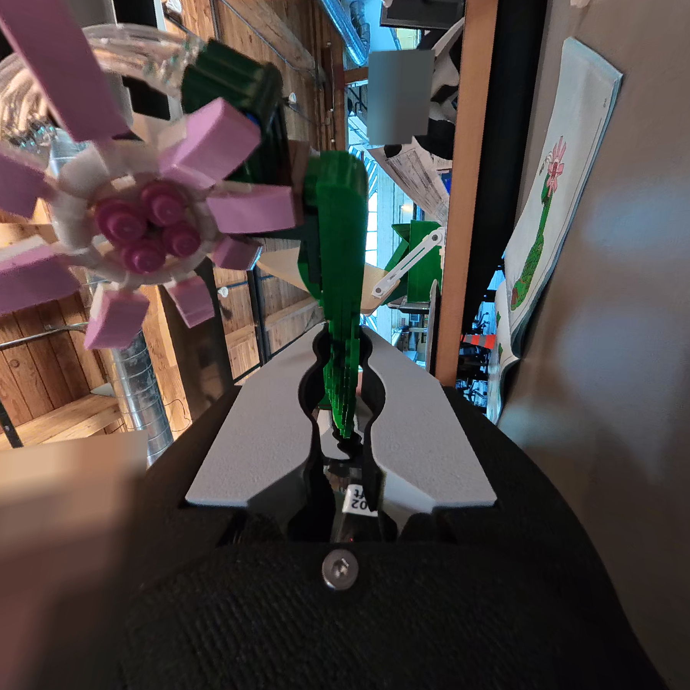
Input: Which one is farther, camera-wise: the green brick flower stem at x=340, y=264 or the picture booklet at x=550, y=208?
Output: It's the picture booklet.
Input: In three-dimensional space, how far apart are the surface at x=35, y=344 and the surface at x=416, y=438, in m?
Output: I'd say 2.992 metres.
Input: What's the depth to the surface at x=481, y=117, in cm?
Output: I'd say 35.7 centimetres.
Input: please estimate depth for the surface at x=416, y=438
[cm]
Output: The surface at x=416, y=438 sits about 7.7 centimetres away.
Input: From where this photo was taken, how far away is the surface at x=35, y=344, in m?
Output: 2.144 metres.
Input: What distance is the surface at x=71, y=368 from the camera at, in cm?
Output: Roughly 234.9 centimetres.
